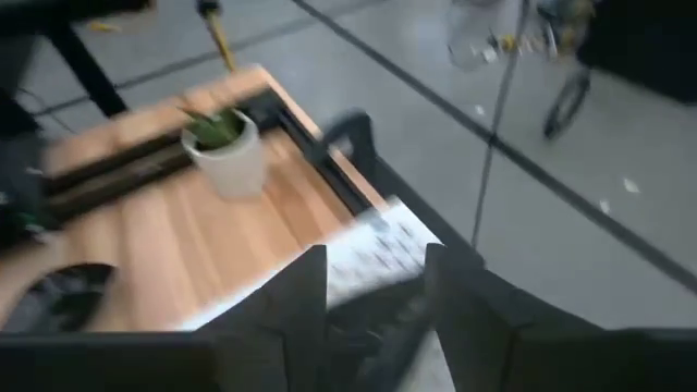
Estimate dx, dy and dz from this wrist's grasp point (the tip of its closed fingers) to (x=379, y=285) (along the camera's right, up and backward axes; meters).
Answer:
(0.006, -0.023, -0.062)

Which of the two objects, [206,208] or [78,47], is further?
[78,47]

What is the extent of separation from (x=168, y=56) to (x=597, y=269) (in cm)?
263.3

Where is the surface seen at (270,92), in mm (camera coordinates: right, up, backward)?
(-112, 159, -526)

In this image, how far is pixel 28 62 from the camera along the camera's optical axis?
0.72 meters

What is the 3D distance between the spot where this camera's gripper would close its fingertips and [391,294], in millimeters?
63

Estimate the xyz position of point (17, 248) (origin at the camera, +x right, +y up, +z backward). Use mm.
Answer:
(-373, -56, -399)

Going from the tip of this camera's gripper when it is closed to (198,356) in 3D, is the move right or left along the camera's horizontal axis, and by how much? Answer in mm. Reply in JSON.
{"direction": "left", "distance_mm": 25}

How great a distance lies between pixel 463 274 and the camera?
0.08 m

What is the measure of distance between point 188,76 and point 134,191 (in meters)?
2.01

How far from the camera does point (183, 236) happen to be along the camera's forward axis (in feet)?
1.29

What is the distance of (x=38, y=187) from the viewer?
0.42 meters

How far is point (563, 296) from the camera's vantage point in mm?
1140

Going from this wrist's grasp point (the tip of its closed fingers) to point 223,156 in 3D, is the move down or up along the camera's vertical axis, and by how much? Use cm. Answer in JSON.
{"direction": "up", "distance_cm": 6.3}

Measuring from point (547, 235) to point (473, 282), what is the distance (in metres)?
1.40

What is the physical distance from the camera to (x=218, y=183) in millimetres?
402

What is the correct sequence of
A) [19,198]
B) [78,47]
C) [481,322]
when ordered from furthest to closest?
[78,47]
[19,198]
[481,322]

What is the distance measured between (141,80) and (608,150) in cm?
256.0

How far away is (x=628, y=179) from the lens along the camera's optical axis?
4.655 ft

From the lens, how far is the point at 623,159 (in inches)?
58.35

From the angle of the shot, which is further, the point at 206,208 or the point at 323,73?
the point at 323,73

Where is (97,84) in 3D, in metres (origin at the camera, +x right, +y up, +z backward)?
(-0.819, 0.379, -1.158)

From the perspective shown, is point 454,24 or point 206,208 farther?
point 454,24

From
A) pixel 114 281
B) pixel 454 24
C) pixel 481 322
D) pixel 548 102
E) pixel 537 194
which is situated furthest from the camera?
pixel 454 24

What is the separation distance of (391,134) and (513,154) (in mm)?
550

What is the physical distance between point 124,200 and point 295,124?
23.3 centimetres

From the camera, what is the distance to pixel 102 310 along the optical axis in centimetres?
34.5
